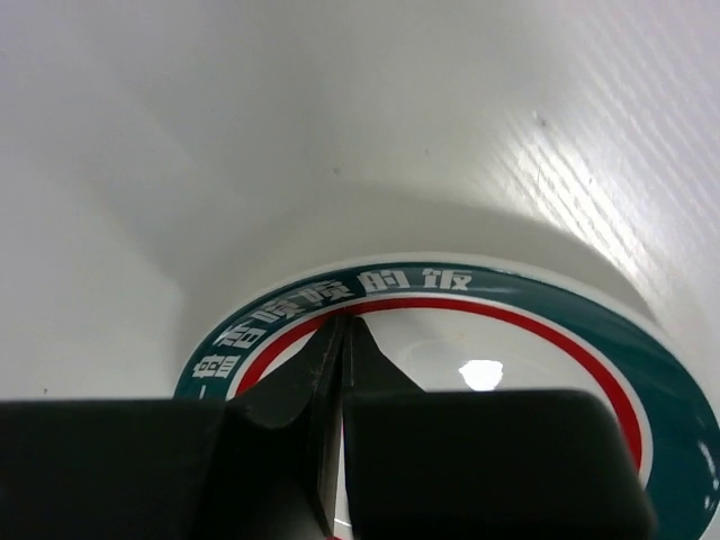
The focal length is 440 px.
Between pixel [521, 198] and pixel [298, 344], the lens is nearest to pixel [521, 198].
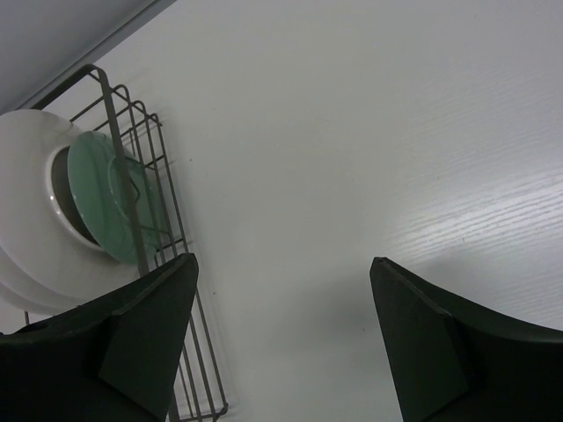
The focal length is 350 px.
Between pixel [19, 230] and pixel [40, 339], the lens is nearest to pixel [40, 339].
